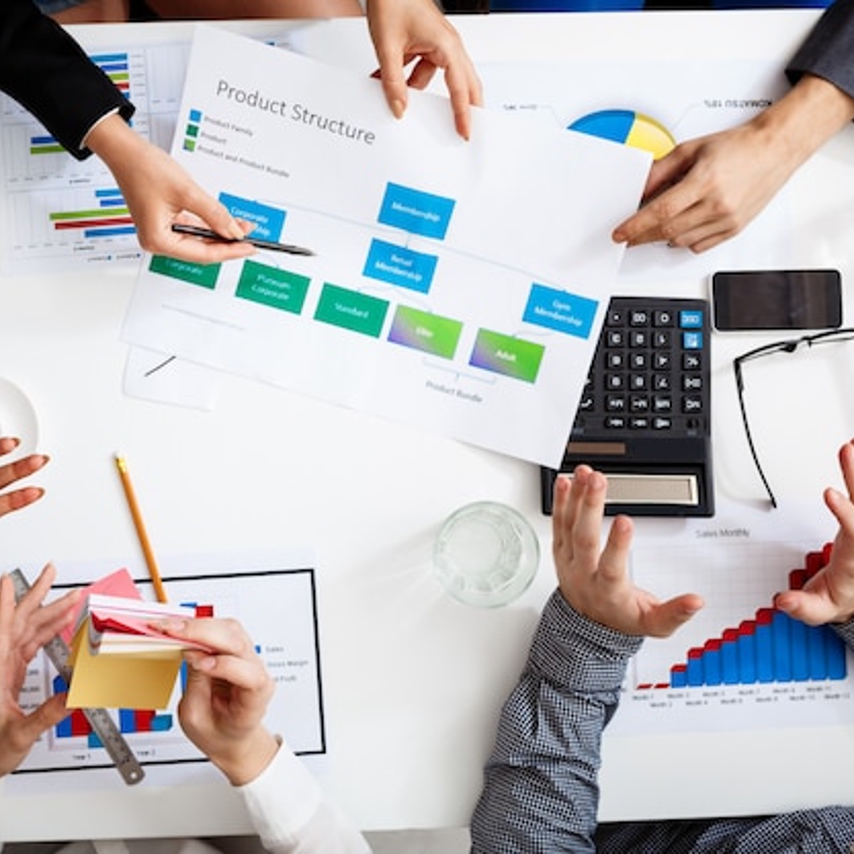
What's the depth to the ruler?
1.21m.
I want to know how far the black calculator is from the camera.
1.20m.
What's the distance to the eyeglasses from the camera position?
1.22m.
How far from the camera would you say the yellow pencil is?
1.21m.
